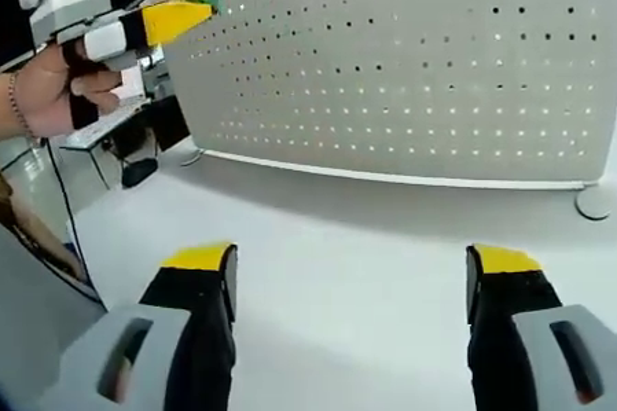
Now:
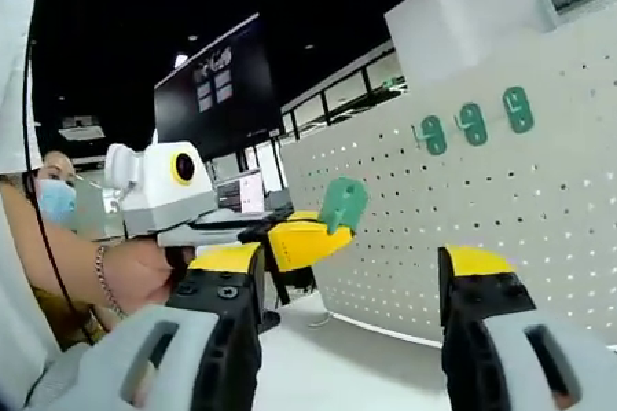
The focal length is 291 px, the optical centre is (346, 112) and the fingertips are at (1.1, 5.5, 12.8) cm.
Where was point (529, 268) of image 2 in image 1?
[385, 96]
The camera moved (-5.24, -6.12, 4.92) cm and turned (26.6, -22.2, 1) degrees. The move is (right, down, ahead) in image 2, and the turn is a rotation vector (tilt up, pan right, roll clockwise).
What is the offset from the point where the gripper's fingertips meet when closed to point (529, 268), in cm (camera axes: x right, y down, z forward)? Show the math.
Match in image 1: (385, 96)
Lens distortion: too large to triangulate
Estimated depth ≈ 23.3 cm
Right of the camera ≈ 19.7 cm
Down from the camera ≈ 16.8 cm
Offset = (right, down, depth) − fingertips = (19.7, 16.8, 23.3) − (1.1, 5.5, 12.8) = (18.6, 11.3, 10.5) cm
Would closing now pinch that exact spot? no
